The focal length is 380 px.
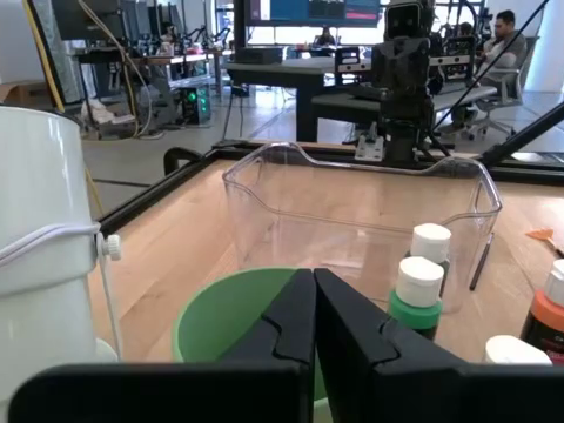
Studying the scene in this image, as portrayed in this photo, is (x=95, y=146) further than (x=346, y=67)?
Yes

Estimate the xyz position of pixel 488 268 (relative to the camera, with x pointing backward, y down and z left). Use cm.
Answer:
(-42.4, 6.3, -22.9)

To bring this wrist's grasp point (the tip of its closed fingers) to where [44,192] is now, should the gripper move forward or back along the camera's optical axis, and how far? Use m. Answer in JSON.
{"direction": "forward", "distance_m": 0.087}

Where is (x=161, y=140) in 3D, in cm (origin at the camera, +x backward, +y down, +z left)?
(-422.6, -79.3, 134.6)

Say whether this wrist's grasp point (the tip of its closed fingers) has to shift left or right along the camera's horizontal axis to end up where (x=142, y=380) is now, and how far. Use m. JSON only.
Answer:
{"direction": "left", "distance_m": 0.021}

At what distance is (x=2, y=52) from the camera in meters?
4.723

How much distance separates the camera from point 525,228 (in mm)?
516

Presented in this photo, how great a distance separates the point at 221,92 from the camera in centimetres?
509.6

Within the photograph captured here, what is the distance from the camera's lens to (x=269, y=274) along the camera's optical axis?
19.4cm

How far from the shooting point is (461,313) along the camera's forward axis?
35.7 centimetres

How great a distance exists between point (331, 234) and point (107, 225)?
295 millimetres

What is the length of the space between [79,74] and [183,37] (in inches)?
48.08

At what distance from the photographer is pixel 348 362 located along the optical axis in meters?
0.071

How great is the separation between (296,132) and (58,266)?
1.105 metres

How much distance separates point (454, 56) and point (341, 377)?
55.9cm

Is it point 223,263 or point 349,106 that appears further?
point 349,106

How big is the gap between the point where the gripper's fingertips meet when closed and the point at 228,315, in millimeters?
90

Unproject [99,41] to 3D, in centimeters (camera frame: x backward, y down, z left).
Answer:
(-375.7, -169.8, 182.7)

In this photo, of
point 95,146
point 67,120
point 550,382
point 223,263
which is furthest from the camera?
point 95,146

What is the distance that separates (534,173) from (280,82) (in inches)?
31.41

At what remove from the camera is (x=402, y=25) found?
525mm

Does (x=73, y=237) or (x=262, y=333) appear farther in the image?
(x=73, y=237)

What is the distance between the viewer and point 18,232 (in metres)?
0.185

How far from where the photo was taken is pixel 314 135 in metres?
1.207

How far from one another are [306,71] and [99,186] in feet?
7.723

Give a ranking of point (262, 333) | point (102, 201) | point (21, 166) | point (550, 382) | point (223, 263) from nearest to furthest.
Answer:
point (550, 382) → point (262, 333) → point (21, 166) → point (223, 263) → point (102, 201)

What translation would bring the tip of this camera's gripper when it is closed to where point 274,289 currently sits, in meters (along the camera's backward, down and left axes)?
(-0.085, 0.020, 0.012)
